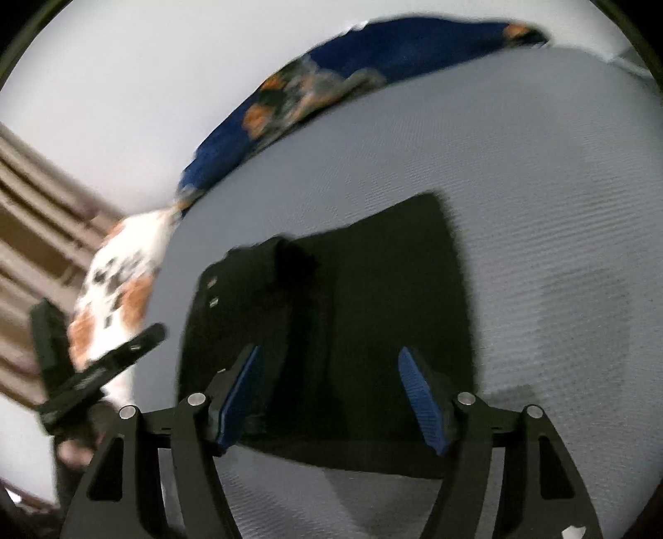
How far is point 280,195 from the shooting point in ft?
1.18

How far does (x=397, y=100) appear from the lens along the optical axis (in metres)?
0.30

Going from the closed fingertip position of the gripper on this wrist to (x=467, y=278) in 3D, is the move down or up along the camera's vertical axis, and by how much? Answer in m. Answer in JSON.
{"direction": "up", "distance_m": 0.039}

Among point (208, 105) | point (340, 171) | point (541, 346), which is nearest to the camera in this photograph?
point (541, 346)

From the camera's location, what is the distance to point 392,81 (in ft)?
1.06

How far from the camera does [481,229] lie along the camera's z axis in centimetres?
16.6

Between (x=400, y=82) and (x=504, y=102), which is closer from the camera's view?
(x=504, y=102)

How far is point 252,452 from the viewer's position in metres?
0.20

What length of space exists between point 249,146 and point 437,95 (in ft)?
1.30

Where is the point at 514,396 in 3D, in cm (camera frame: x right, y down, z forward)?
(10.7, 6.7, 11.0)

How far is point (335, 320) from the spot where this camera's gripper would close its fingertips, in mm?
71

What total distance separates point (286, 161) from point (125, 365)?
0.38 metres

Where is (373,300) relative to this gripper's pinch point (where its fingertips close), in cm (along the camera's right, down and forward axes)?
(3.1, -2.3, 6.1)

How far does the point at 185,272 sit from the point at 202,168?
272 millimetres

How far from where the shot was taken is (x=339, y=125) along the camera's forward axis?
35.7cm

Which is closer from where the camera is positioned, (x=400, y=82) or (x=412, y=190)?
(x=412, y=190)

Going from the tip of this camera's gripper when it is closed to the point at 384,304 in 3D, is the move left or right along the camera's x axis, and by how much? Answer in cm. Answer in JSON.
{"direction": "right", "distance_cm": 3.8}

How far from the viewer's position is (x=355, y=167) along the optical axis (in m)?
0.29

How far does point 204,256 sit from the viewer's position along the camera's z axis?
1.421 ft

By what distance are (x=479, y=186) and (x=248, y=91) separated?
541mm

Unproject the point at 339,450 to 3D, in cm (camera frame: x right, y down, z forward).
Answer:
(0.6, 12.0, 15.4)

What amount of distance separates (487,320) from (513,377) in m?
0.04

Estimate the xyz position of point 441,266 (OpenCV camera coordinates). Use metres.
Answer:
(0.079, -0.011, 0.172)

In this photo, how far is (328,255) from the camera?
23.6 centimetres

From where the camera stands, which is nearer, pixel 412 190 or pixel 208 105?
pixel 412 190

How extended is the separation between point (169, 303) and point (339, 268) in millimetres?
417

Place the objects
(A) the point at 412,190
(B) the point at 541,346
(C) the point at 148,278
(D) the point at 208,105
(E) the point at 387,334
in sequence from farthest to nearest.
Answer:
(C) the point at 148,278, (D) the point at 208,105, (A) the point at 412,190, (E) the point at 387,334, (B) the point at 541,346
